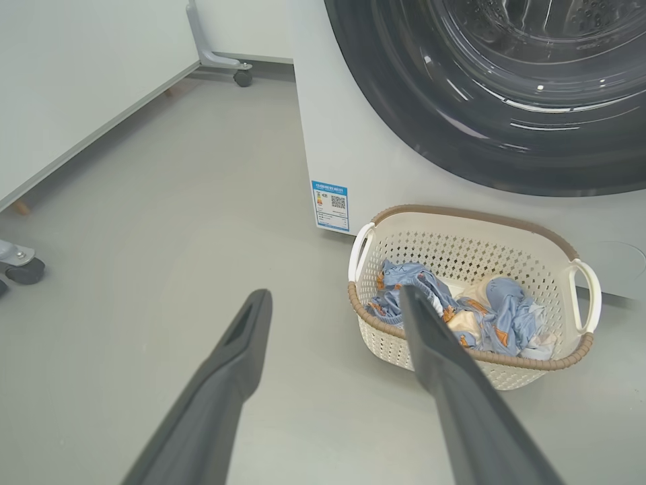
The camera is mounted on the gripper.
Question: The spot at [334, 147] or the spot at [426, 325], which one's closer?
Answer: The spot at [426, 325].

Question: Who's closer to the camera, the spot at [67, 60] or the spot at [463, 424]?
Answer: The spot at [463, 424].

Question: From this vantage point, how far off is the spot at [74, 368]?
Answer: 20.8 inches.

